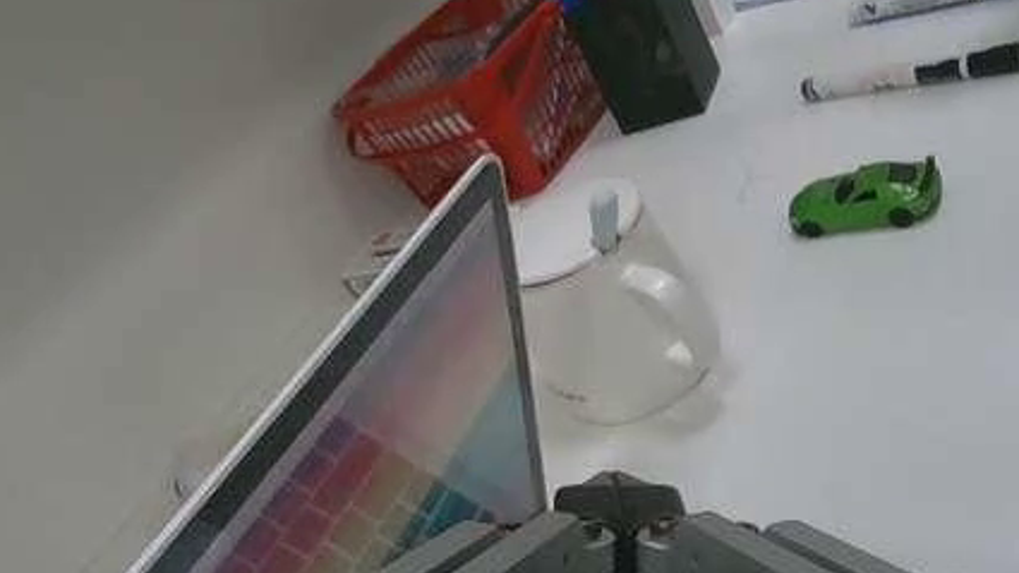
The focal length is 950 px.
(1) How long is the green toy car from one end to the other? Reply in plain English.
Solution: It comes to about 0.079 m.
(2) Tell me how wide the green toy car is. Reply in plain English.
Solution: The green toy car: about 0.034 m.
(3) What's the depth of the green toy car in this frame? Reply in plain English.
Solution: Approximately 0.487 m.
